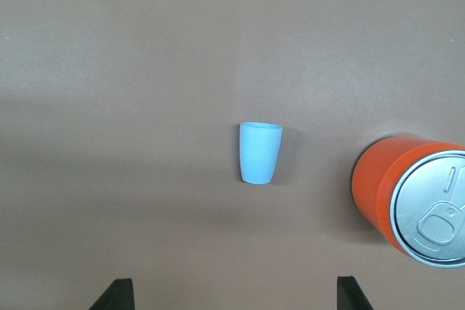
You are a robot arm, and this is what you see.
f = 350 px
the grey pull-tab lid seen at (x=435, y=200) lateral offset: 0.25 m to the right
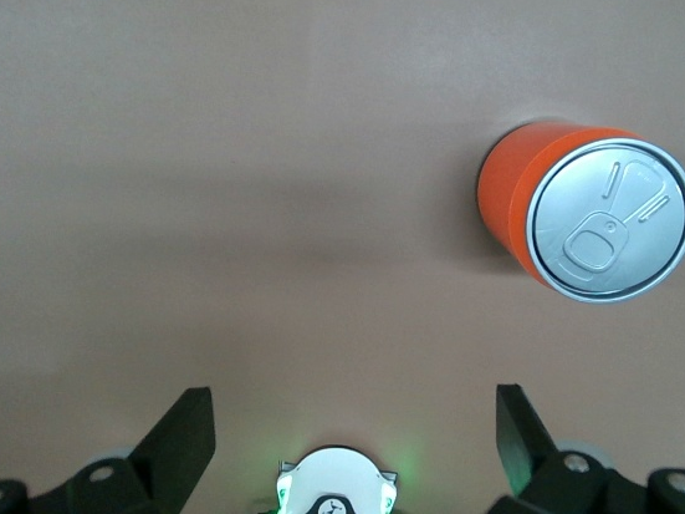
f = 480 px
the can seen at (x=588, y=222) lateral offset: 0.21 m to the right
